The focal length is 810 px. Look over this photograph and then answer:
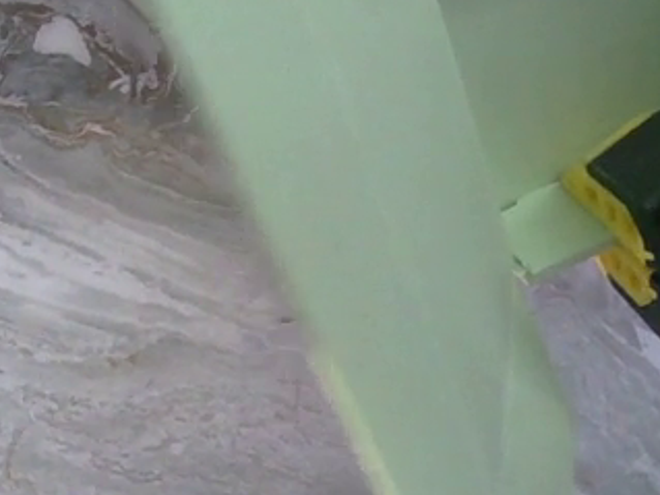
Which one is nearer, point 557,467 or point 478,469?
point 478,469

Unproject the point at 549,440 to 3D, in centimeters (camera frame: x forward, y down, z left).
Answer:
(22.8, 5.5, -6.3)

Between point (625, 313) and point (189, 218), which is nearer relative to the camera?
point (189, 218)

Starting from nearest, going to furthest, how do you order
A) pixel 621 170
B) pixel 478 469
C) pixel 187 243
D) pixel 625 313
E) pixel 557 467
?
pixel 478 469 < pixel 557 467 < pixel 621 170 < pixel 187 243 < pixel 625 313

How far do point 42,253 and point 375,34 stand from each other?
196 mm

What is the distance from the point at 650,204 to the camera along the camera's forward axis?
0.232 metres

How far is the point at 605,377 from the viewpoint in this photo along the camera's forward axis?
44.9cm

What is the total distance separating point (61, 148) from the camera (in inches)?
12.51

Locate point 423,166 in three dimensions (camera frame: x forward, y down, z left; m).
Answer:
(0.169, -0.017, -0.020)

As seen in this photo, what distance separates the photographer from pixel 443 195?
18.0cm

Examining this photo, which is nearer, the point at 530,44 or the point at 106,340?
the point at 530,44

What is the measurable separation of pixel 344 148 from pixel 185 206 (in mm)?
217

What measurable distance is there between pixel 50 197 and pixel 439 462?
213 millimetres

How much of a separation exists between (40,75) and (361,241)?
22.8 cm

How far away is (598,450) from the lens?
435 mm

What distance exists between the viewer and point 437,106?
187 millimetres

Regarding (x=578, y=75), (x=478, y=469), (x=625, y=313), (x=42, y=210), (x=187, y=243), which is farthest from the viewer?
(x=625, y=313)

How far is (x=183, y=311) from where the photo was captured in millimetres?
331

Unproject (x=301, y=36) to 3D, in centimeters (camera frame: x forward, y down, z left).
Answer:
(12.3, -3.2, 0.4)

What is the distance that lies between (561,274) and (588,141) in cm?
17.4

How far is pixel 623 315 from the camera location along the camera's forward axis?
46.6 centimetres

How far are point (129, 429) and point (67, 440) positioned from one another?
22 mm

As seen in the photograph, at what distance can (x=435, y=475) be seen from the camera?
0.147 m
